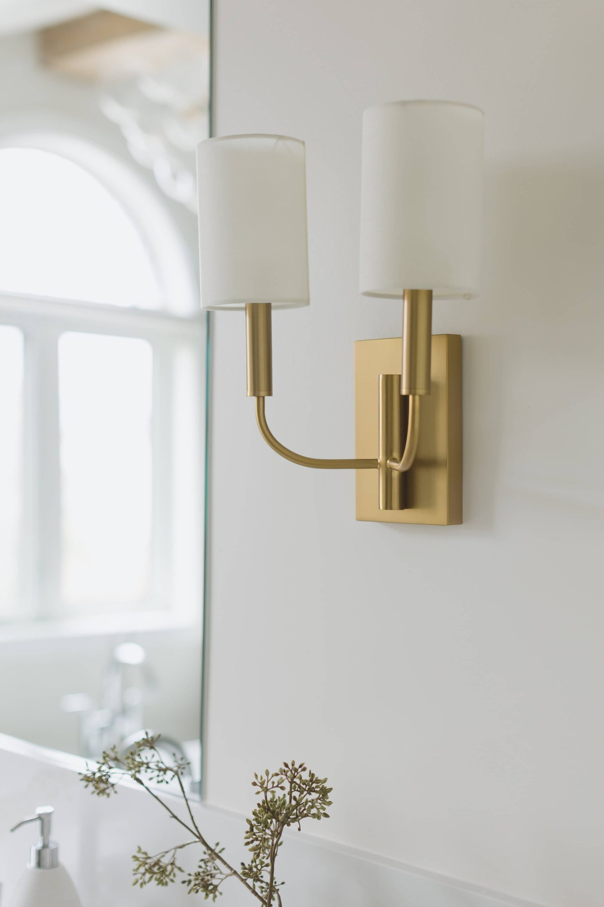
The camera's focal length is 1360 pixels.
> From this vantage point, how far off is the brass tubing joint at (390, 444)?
Around 1187 mm
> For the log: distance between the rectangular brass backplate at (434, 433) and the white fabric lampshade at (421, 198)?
Around 217 mm
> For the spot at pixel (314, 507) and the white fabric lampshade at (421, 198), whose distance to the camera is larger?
The spot at pixel (314, 507)
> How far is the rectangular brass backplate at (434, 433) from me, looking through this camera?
Around 1178 mm
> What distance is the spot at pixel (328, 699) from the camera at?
Around 1285 mm
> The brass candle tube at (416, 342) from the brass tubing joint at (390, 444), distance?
Around 123 mm
